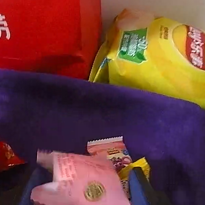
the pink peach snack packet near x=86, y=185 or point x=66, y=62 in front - The pink peach snack packet near x=86, y=185.
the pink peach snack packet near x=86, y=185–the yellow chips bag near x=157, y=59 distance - 14.5 cm.
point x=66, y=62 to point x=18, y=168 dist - 10.6 cm.
